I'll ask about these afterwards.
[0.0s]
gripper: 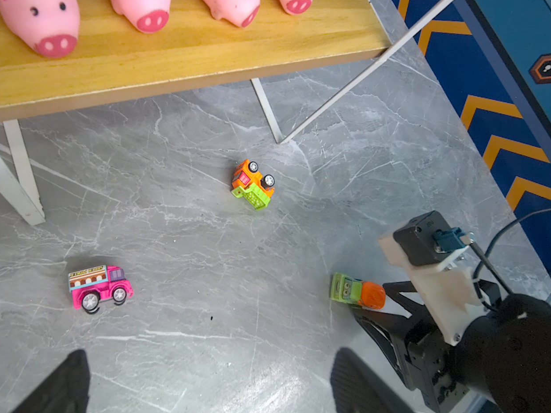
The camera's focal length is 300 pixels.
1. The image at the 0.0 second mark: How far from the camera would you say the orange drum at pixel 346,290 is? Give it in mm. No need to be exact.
367 millimetres
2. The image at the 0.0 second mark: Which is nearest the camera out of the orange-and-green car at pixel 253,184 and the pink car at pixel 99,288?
The pink car
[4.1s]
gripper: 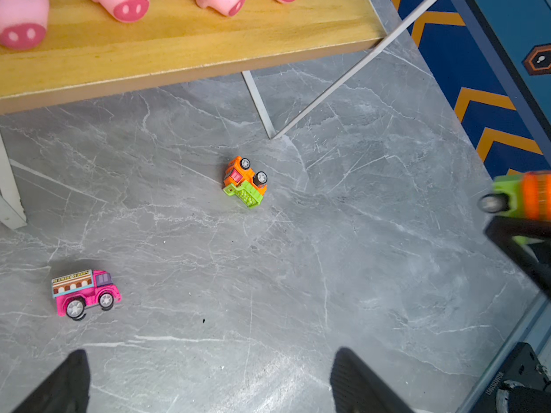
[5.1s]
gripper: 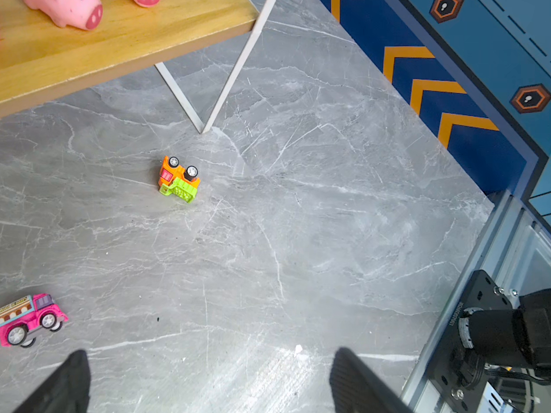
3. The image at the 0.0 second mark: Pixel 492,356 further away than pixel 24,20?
Yep
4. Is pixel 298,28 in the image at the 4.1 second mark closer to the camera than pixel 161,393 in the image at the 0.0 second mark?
Yep
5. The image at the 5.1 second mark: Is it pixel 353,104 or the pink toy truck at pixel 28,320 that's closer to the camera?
The pink toy truck at pixel 28,320
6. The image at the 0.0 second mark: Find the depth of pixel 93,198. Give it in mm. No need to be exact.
254 millimetres
